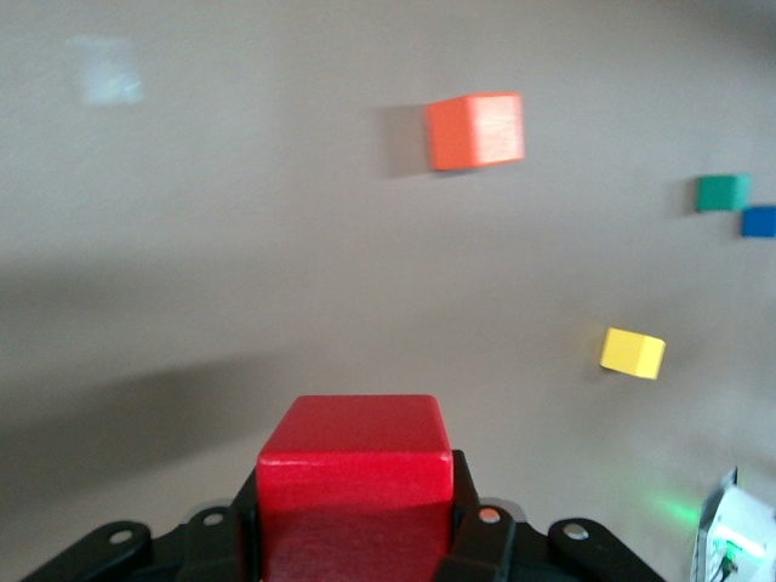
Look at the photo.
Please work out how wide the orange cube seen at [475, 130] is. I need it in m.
roughly 0.048 metres
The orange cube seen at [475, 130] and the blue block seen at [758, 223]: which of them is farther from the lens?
the blue block
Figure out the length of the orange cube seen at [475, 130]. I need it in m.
roughly 0.070 metres
